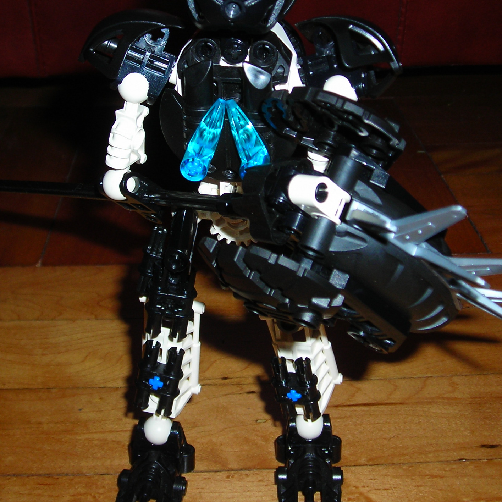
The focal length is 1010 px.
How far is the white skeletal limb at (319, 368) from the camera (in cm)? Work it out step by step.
Opposite edges: (268, 318), (310, 439)
True size: about 4.4 cm
Size in the image = sqrt((310 - 268)^2 + (439 - 318)^2) = 128 px
Depth = focal length * true size / size in the image = 1010 * 4.4 / 128 = 34.7 cm
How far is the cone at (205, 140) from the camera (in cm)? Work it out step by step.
Opposite edges: (218, 98), (189, 180)
True size: about 2.7 cm
Size in the image = sqrt((218 - 189)^2 + (180 - 98)^2) = 87 px
Depth = focal length * true size / size in the image = 1010 * 2.7 / 87 = 31.3 cm
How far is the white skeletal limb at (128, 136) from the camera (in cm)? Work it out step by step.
Opposite edges: (139, 73), (118, 201)
True size: about 4.3 cm
Size in the image = sqrt((139 - 118)^2 + (201 - 73)^2) = 130 px
Depth = focal length * true size / size in the image = 1010 * 4.3 / 130 = 33.4 cm
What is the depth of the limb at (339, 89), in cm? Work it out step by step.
Opposite edges: (347, 78), (310, 160)
True size: about 3.1 cm
Size in the image = sqrt((347 - 310)^2 + (160 - 78)^2) = 90 px
Depth = focal length * true size / size in the image = 1010 * 3.1 / 90 = 34.8 cm
